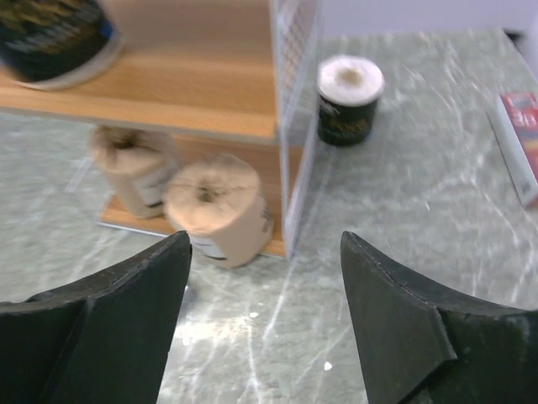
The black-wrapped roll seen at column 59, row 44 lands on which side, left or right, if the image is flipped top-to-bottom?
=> left
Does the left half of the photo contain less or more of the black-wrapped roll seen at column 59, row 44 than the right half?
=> more
